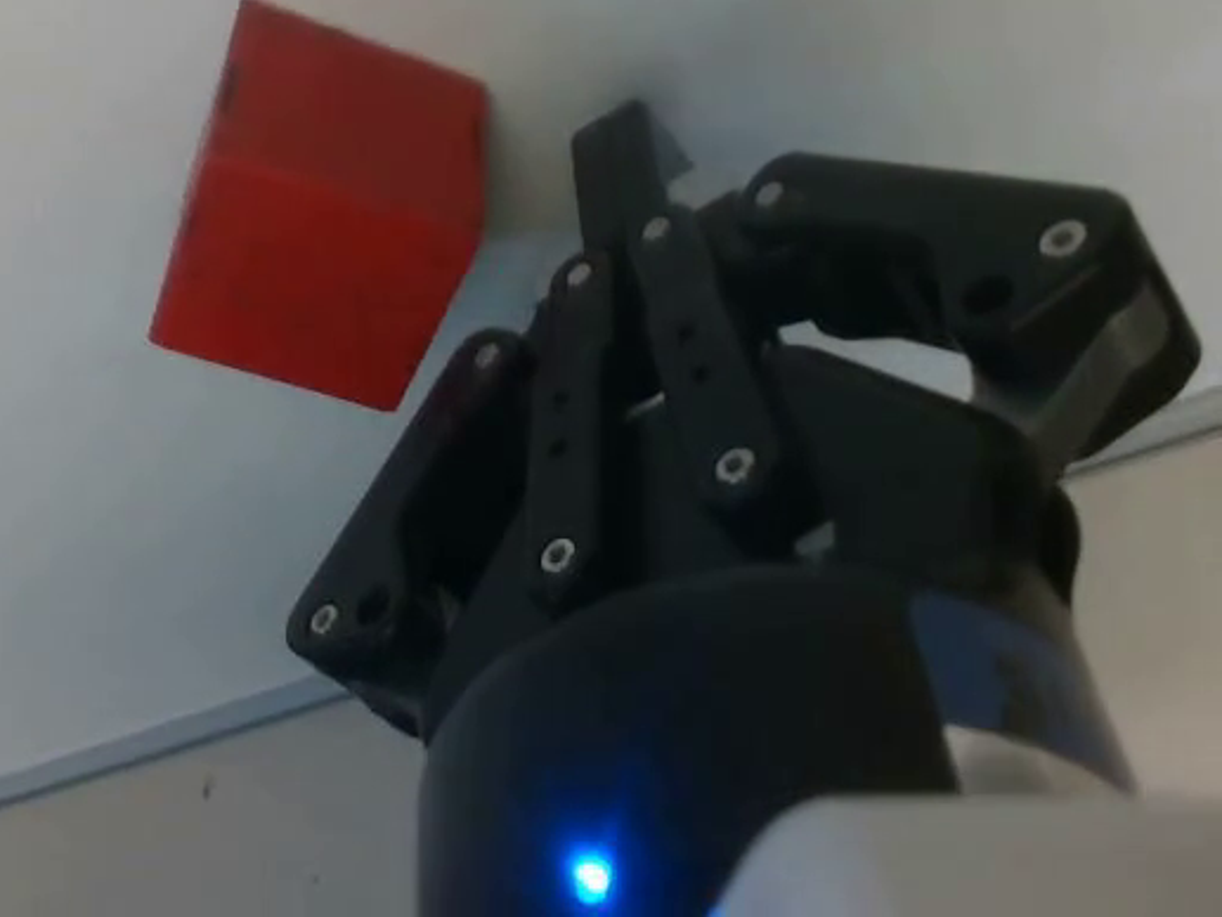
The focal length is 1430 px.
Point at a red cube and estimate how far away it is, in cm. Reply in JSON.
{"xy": [336, 197], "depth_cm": 23.3}
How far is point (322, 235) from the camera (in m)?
0.239
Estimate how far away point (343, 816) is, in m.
0.531
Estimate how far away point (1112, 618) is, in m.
0.411
